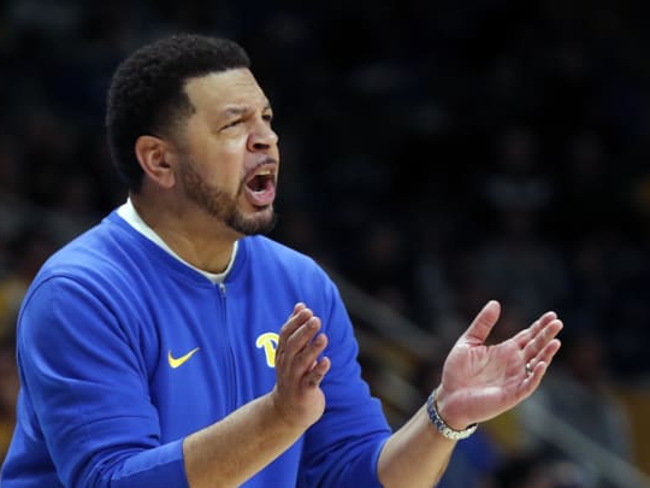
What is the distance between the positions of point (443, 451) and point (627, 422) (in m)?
13.6

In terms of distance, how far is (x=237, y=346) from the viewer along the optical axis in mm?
6579

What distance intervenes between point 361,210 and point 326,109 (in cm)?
214

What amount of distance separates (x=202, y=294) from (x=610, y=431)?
1266 centimetres

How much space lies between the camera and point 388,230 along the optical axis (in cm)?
2033

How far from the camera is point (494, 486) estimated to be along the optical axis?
1444 centimetres

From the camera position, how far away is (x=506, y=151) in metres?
22.7

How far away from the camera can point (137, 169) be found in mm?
6588

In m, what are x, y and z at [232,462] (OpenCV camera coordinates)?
(-0.17, 0.41, 5.67)

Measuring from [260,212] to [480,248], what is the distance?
15.1 m

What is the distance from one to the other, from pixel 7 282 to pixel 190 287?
383 inches

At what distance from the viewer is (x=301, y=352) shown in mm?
5602

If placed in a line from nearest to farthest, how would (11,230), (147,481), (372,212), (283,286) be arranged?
(147,481), (283,286), (11,230), (372,212)

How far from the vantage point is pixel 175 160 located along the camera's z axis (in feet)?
21.2

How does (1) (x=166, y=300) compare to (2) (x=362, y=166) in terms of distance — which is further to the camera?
(2) (x=362, y=166)

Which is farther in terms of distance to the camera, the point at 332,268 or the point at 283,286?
the point at 332,268

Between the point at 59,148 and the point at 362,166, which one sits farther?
the point at 362,166

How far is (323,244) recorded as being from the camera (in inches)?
799

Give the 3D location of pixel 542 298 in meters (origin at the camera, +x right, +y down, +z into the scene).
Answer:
(1.51, 0.38, 20.95)

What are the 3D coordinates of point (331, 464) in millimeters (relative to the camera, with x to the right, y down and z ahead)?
(15, 499, 6844)

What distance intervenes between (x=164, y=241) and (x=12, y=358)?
7564 mm

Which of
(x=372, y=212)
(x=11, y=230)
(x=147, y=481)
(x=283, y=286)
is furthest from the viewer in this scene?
(x=372, y=212)

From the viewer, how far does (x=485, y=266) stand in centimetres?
2118
